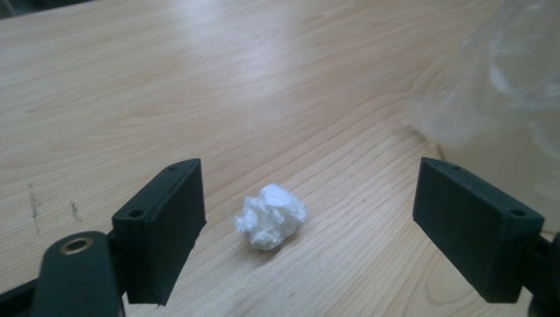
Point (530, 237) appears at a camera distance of 65 mm.
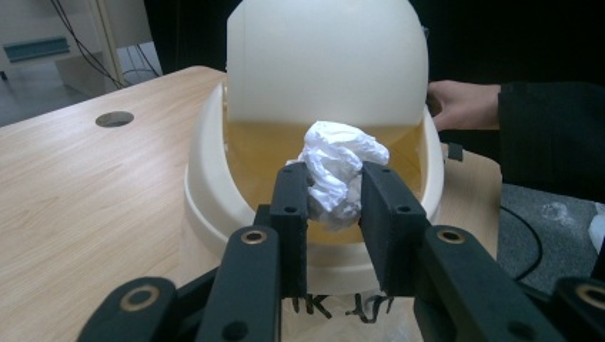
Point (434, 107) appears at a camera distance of 359 mm.
